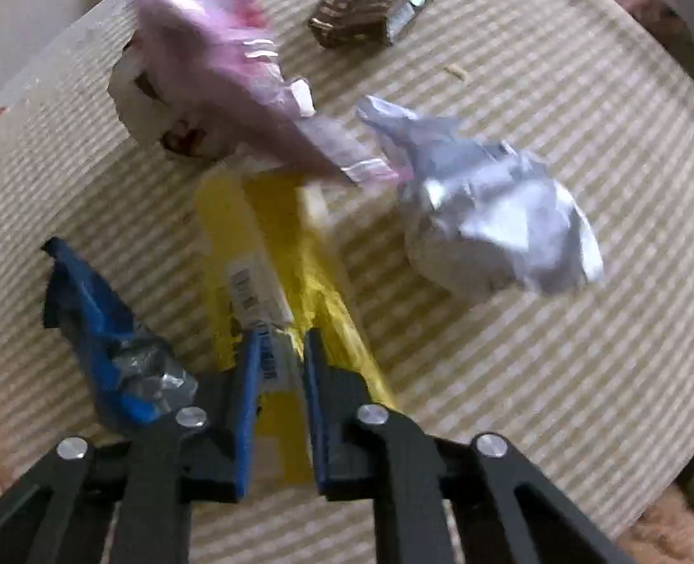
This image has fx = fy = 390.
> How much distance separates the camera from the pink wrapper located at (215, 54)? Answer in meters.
0.099 m
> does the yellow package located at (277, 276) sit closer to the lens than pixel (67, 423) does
Yes
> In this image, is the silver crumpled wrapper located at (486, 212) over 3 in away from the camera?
Yes
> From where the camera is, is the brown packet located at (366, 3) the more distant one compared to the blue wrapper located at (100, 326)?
Yes
